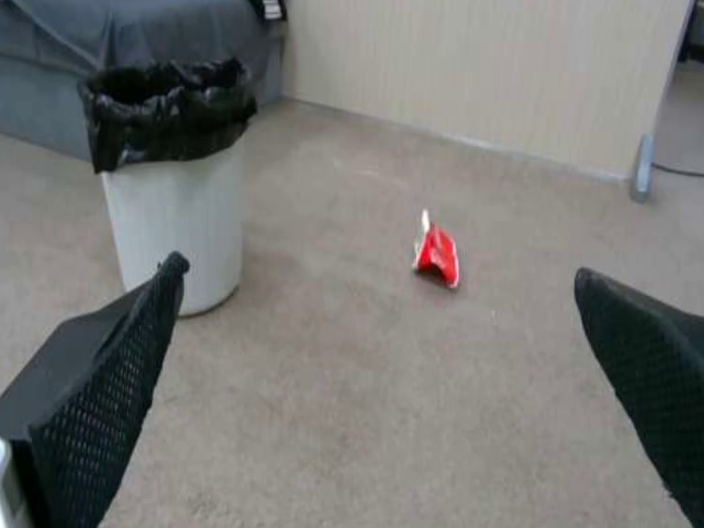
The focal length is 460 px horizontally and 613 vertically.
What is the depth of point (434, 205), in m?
1.107
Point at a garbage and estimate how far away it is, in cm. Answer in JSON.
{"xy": [436, 249], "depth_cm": 84.6}
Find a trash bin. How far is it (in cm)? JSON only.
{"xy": [166, 123], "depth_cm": 57.9}
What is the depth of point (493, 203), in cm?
114.7
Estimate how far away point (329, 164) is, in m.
1.250
